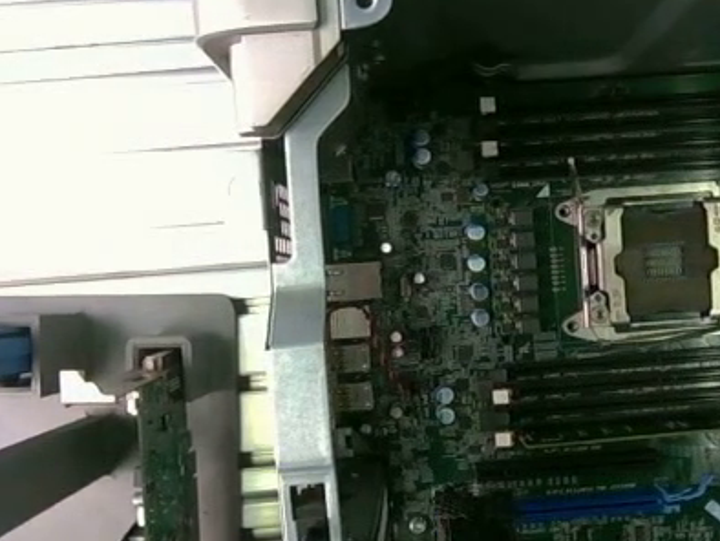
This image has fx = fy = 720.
- What's the distance from my viewpoint to the empty processor socket located at <667, 262>? Give it in millimetres. Reply in plain English.
- The empty processor socket located at <667, 262> is at a depth of 336 millimetres.
- I want to know how far the point at <68, 68> is from the camera. Give it in millimetres. Reply in plain English.
- From the viewpoint of this photo, the point at <68, 68> is 388 millimetres away.
- Can you tell if the gpu located at <170, 499> is closer to the camera than the point at <368, 21>? Answer yes or no.
- no
- How much is the distance from the empty processor socket located at <667, 262> to the gpu located at <170, 499>? Give it in millimetres. Reply in plain English.
- Straight-line distance, the empty processor socket located at <667, 262> to the gpu located at <170, 499>: 255 millimetres.
- What distance separates the point at <715, 37> from the camera? Give it in millimetres. Reply in plain English.
- In camera coordinates, the point at <715, 37> has a depth of 295 millimetres.
- What's the range from the camera to the point at <673, 260>? Give it in millimetres. Reply in plain English.
- From the lens, the point at <673, 260> is about 336 millimetres away.
- Please tell me the depth of the point at <631, 377> as seen from the camera. Give it in millimetres. Reply in plain English.
- The depth of the point at <631, 377> is 337 millimetres.
- Depth estimate for the point at <415, 311>, please. Give it in millimetres. Reply in plain English.
- The camera is separated from the point at <415, 311> by 348 millimetres.
